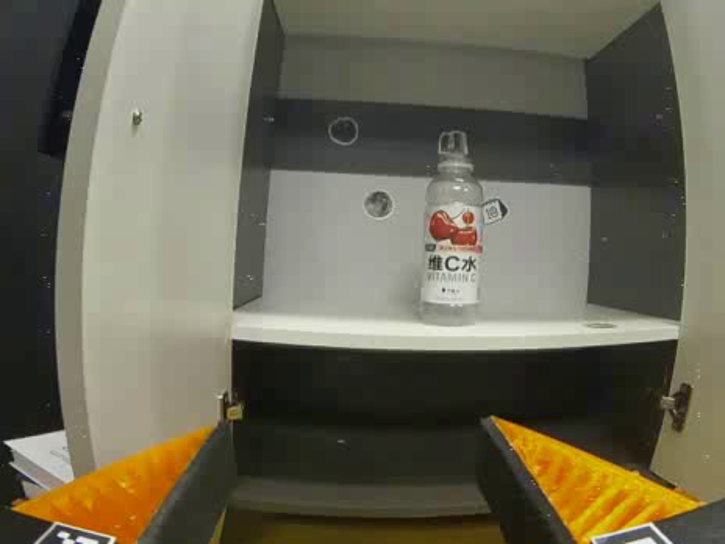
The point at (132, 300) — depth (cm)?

roughly 23.0 centimetres

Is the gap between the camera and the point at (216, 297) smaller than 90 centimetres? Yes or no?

yes

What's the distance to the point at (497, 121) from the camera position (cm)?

roughly 69.9 centimetres

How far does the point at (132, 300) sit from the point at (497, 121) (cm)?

roughly 62.4 centimetres

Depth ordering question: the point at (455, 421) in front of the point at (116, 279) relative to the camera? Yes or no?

no

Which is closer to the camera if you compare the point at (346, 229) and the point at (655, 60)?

the point at (655, 60)

